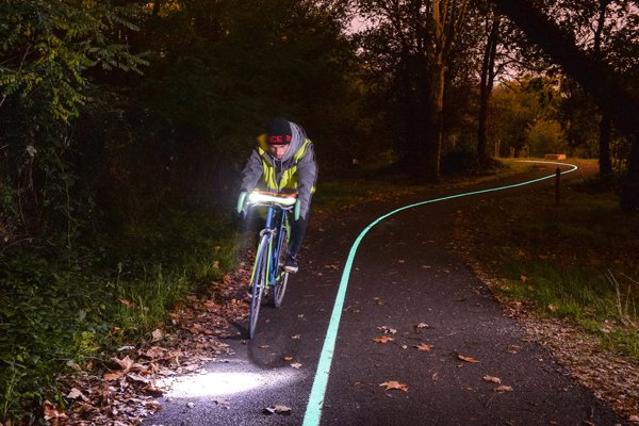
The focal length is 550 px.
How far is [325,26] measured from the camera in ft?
89.9

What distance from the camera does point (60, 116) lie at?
682 cm

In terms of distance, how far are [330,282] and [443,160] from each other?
29.0 metres

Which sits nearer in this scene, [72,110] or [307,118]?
[72,110]

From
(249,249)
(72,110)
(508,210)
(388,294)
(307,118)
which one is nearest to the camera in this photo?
(72,110)

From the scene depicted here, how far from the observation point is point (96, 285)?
23.2 ft

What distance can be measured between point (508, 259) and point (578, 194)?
16.0m

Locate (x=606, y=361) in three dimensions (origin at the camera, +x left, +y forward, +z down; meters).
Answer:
(-3.00, 5.79, 1.55)

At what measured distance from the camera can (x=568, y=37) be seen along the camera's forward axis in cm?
1525

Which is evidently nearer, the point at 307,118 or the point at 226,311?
the point at 226,311

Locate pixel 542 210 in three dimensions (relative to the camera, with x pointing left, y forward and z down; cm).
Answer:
(-767, 1902, -9)

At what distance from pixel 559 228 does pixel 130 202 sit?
11268 millimetres

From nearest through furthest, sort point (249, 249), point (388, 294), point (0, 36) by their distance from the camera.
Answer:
point (0, 36)
point (388, 294)
point (249, 249)

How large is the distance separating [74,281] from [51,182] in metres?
1.72

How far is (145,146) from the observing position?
1083 cm

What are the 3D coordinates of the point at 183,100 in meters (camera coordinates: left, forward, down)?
(2.93, 11.95, -2.43)

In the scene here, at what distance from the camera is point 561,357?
5.89 m

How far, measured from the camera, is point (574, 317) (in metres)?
7.38

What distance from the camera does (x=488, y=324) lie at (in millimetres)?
7016

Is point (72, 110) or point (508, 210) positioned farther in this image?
point (508, 210)

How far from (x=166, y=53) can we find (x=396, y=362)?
454 inches

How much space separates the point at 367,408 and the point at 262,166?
3.36m

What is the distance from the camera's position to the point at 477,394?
493 centimetres
